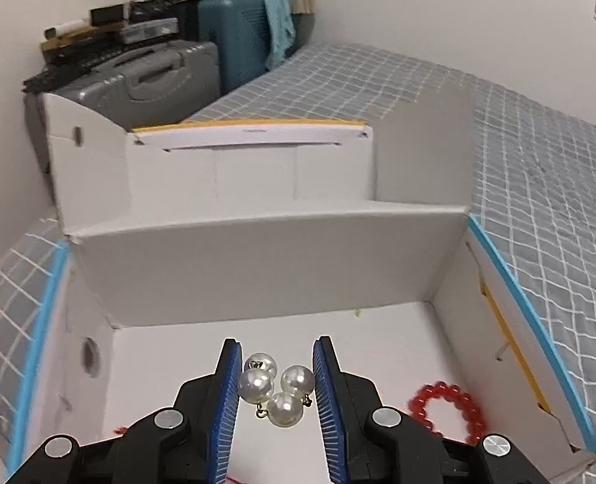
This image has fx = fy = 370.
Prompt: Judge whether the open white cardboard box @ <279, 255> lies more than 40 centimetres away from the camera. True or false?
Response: False.

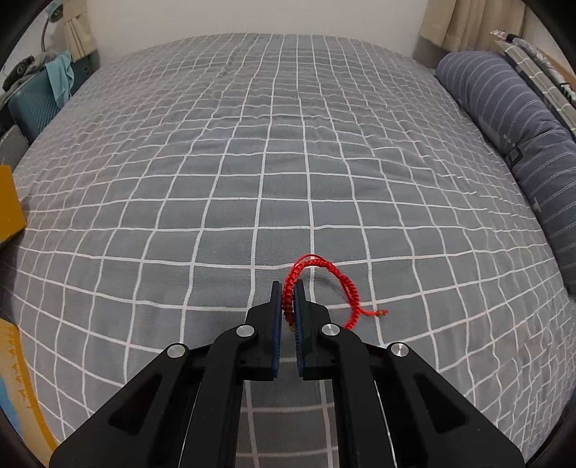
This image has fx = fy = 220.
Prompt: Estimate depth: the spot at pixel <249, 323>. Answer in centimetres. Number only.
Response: 8.7

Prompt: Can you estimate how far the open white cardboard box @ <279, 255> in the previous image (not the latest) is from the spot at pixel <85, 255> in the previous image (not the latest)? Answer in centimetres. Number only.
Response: 15.6

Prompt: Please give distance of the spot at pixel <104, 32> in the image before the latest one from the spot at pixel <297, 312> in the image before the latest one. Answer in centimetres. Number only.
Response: 78.6

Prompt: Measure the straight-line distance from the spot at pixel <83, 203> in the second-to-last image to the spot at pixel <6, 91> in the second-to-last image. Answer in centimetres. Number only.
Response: 61.9

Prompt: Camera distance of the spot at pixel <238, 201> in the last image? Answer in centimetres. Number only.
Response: 21.1

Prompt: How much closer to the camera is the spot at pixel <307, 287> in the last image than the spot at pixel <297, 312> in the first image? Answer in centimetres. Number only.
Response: 18.0

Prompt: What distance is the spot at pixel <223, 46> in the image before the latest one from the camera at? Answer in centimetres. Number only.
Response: 86.1

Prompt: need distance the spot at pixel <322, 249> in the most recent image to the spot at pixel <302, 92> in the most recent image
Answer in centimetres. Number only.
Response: 35.2

